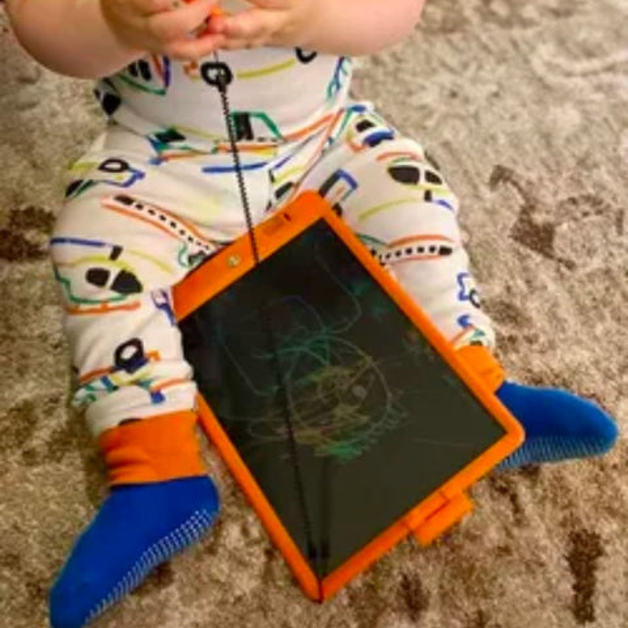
> please estimate depth for the orange cuff on pant leg near (152, 449)
101.3 cm
> From the camera's point of view, is the lcd writing tablet more than 50 cm away?
yes
> How far is the orange tablet frame from me, looking through this camera?
100.1 cm
> What's the distance from my viewpoint to the blue grip sock near (556, 425)?
104.3 cm
> Report the depth value at the point at (100, 493).
106.3 cm
